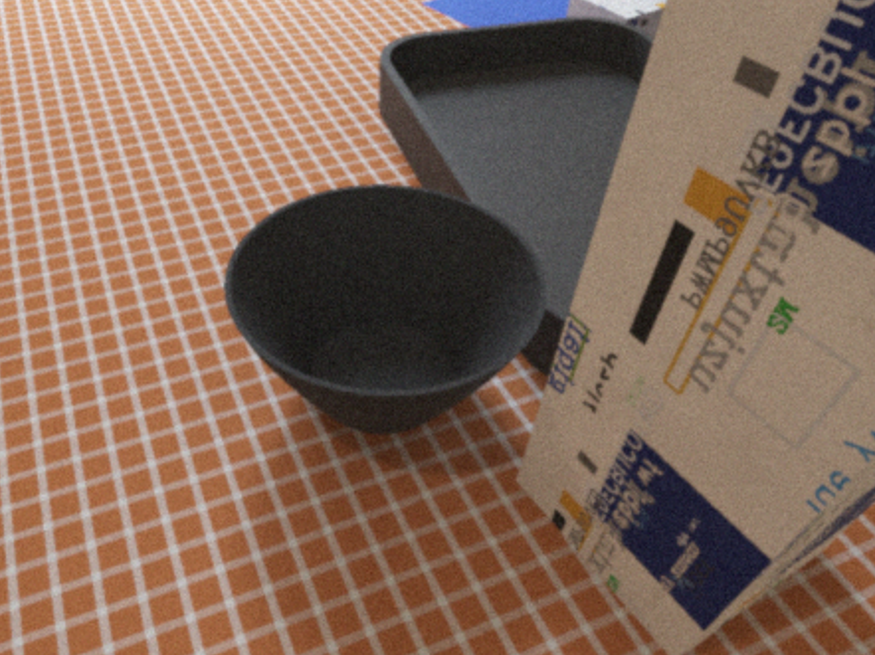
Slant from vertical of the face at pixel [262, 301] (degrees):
26
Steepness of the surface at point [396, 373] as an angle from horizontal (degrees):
0
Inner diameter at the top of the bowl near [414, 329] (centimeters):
11.5
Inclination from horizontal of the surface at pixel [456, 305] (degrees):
62
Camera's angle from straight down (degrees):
46
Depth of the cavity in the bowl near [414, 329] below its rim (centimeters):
5.4
